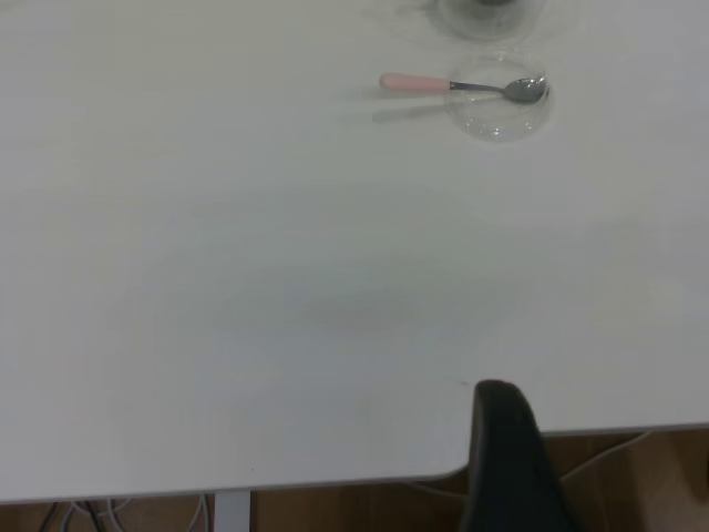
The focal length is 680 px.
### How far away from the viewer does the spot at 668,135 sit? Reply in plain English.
55.6 centimetres, roughly.

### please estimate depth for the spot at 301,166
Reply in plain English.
Looks like 54.6 centimetres.

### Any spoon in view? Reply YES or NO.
YES.

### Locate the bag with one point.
I don't see any bag in this image.

